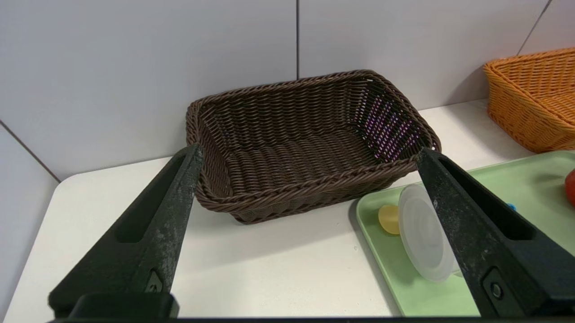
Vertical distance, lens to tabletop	34cm.
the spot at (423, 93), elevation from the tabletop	4cm.
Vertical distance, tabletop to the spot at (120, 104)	12cm.
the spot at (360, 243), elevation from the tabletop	0cm.
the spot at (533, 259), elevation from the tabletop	28cm.
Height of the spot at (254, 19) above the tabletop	20cm.
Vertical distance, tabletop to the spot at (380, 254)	0cm.
